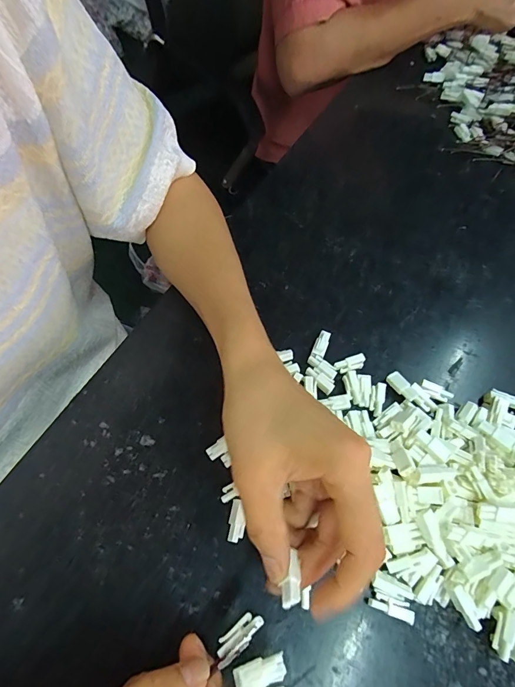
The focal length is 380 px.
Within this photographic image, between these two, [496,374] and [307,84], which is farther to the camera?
[307,84]

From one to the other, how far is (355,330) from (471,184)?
241mm

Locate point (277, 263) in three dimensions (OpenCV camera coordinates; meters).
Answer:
(0.018, -0.074, 0.352)

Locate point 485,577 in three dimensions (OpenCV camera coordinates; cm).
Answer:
(13.8, 14.2, 22.9)

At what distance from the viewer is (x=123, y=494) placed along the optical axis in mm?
256

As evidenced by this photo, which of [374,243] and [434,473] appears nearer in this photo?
[434,473]

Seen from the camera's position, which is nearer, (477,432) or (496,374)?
(477,432)

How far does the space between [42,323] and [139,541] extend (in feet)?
0.509

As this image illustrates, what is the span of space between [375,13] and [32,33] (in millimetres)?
505

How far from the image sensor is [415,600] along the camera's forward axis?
0.757ft

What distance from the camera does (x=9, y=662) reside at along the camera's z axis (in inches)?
8.31

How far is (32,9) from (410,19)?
509 millimetres

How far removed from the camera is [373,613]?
0.759 feet

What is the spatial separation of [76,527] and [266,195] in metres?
0.338

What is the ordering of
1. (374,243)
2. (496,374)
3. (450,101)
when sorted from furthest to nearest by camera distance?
(450,101), (374,243), (496,374)

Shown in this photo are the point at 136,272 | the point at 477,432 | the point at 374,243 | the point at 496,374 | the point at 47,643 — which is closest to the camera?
the point at 47,643

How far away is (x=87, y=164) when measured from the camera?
0.232 meters

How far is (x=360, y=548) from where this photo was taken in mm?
167

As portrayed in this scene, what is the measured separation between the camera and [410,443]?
0.264 meters

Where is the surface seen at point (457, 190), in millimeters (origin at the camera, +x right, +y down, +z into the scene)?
(219, -167, 413)

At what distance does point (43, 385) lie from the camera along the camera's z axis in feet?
0.976

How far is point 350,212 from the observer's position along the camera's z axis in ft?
1.298

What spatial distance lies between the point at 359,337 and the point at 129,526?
223 millimetres
